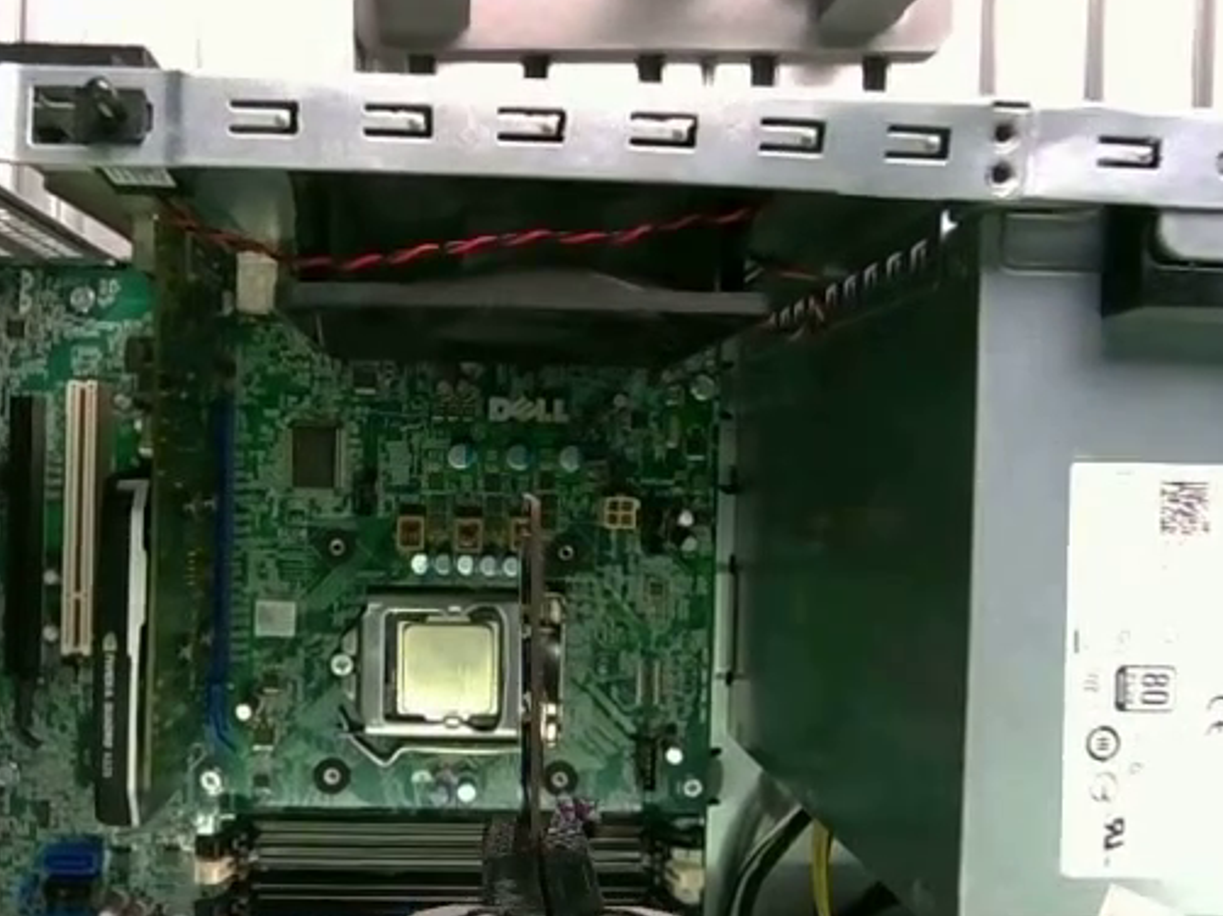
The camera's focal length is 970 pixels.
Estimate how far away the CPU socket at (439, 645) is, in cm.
31.9
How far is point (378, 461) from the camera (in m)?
0.317
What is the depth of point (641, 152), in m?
0.161
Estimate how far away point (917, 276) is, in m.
0.202
